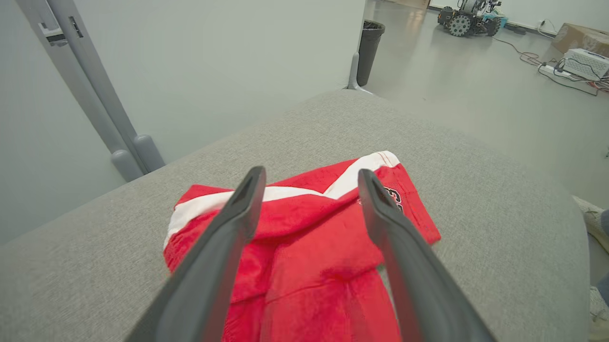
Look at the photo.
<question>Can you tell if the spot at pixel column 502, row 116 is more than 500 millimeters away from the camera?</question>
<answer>Yes</answer>
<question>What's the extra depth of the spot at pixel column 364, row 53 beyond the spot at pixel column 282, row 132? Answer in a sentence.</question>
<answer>The extra depth of the spot at pixel column 364, row 53 over the spot at pixel column 282, row 132 is 786 millimeters.</answer>
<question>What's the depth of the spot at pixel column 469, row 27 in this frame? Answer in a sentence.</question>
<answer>The depth of the spot at pixel column 469, row 27 is 2106 millimeters.</answer>
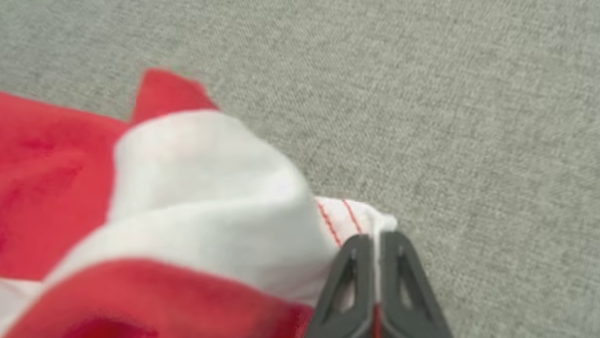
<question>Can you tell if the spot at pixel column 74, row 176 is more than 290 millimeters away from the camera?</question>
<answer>No</answer>
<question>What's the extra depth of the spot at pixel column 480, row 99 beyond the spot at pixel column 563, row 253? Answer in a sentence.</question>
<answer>The extra depth of the spot at pixel column 480, row 99 over the spot at pixel column 563, row 253 is 28 millimeters.</answer>
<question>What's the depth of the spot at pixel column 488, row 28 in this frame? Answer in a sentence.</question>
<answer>The depth of the spot at pixel column 488, row 28 is 135 millimeters.</answer>
